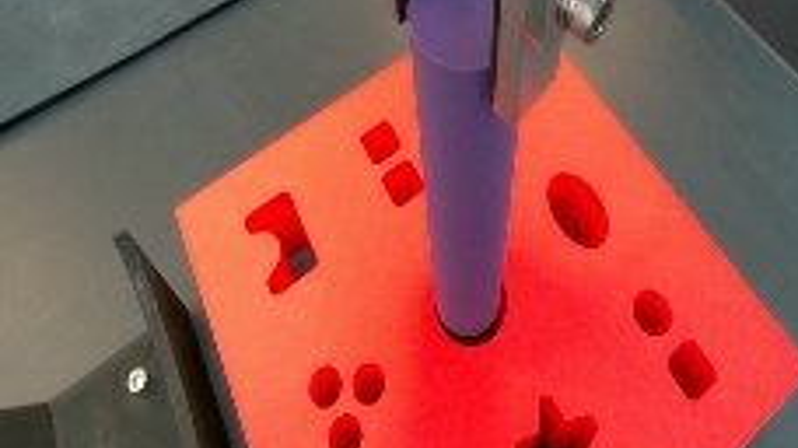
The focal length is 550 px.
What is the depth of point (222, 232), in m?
0.286
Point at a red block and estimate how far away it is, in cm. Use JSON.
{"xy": [631, 351], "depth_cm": 25.2}
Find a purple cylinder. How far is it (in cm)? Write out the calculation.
Pixel: (467, 148)
Opposite edges: (424, 150), (515, 141)
Size in the image = √((515 − 424)² + (150 − 141)²) = 91 px
Actual size ≈ 2.7 cm
Distance = focal length × actual size / size in the image = 550 × 2.7 / 91 = 16.3 cm
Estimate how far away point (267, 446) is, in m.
0.239
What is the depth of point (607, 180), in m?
0.293
